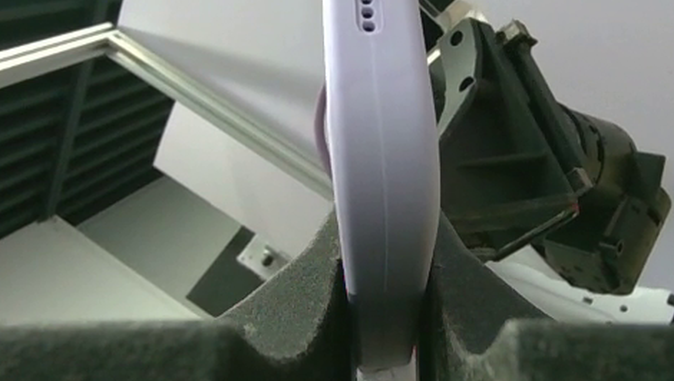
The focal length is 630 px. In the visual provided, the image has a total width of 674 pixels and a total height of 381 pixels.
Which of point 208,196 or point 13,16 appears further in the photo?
point 13,16

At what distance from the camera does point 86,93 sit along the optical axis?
318.4cm

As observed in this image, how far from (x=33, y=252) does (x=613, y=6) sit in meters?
3.309

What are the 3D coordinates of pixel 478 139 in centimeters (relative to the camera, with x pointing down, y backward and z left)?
(-2.1, -25.7, -6.0)

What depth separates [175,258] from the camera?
3.683 m

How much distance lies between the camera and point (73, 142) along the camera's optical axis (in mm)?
3282

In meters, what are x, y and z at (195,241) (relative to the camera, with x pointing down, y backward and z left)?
(0.294, -3.811, 0.824)

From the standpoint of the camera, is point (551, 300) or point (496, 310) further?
point (551, 300)

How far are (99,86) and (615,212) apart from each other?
324.8 cm

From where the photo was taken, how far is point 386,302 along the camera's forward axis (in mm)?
95

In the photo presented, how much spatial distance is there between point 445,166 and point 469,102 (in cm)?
3.9

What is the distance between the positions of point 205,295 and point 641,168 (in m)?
1.114

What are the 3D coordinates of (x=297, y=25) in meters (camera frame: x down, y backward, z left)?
(-0.225, -0.838, 0.052)

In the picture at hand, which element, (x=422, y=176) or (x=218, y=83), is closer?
(x=422, y=176)

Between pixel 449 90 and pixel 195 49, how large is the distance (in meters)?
0.726

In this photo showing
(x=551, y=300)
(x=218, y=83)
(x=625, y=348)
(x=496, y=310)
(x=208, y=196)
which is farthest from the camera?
(x=208, y=196)

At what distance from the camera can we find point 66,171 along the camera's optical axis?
3400 mm

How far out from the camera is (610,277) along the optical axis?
1.218ft

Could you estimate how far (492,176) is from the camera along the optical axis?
0.248 meters

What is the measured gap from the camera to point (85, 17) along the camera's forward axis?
2.957 meters

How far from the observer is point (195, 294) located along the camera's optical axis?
1.352 meters

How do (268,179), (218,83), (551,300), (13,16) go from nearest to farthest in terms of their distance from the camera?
(551,300), (218,83), (268,179), (13,16)

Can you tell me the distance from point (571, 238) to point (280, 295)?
1.017 ft
